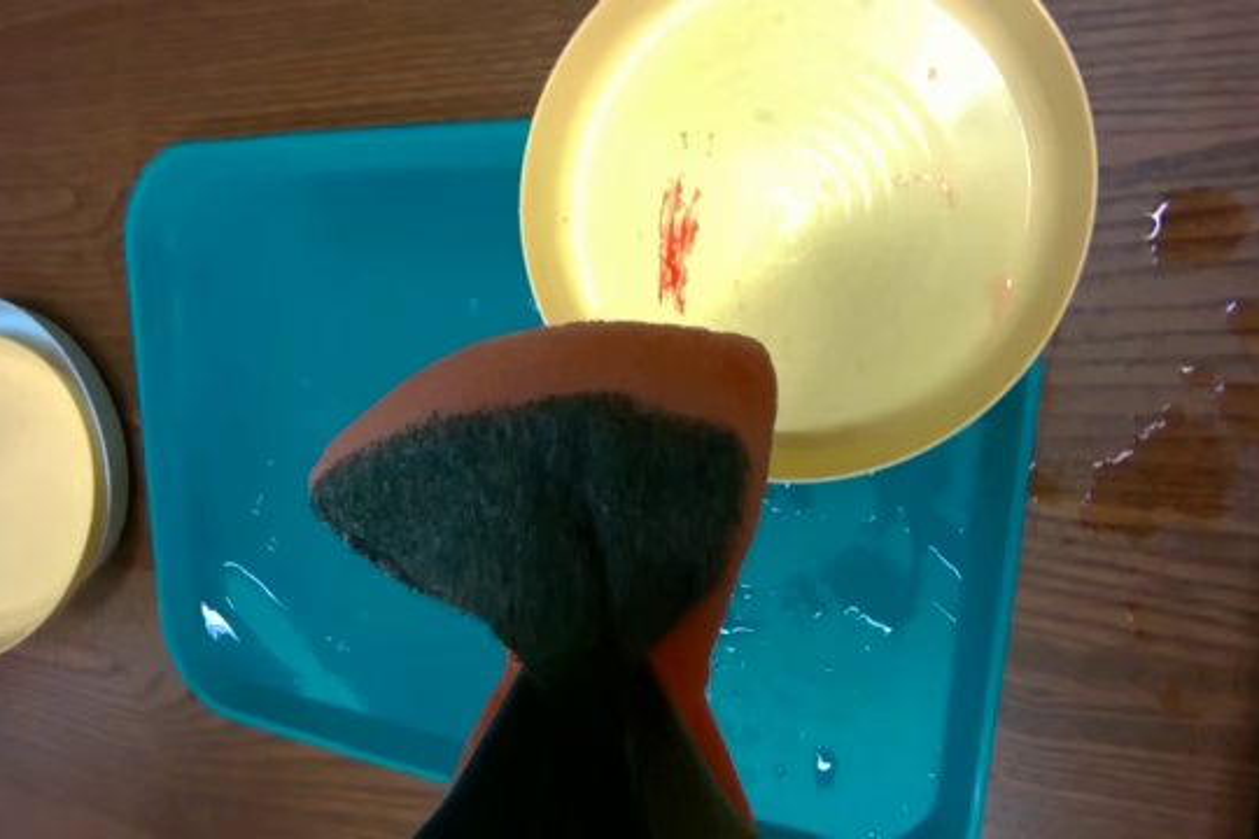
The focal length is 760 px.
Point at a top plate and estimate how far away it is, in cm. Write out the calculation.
Location: (807, 187)
Edges: (523, 240), (1087, 240)
Size in the image = 1087 - 523 = 564 px
True size ~ 18.5 cm
Distance from the camera = focal length * true size / size in the image = 760 * 18.5 / 564 = 24.9 cm
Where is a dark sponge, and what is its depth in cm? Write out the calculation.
Location: (549, 509)
Edges: (440, 415), (694, 600)
Size in the image = sqrt((694 - 440)**2 + (600 - 415)**2) = 314 px
True size ~ 3.5 cm
Distance from the camera = focal length * true size / size in the image = 760 * 3.5 / 314 = 8.5 cm
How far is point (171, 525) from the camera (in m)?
0.415
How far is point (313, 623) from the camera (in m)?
0.400
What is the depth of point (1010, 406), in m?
0.258
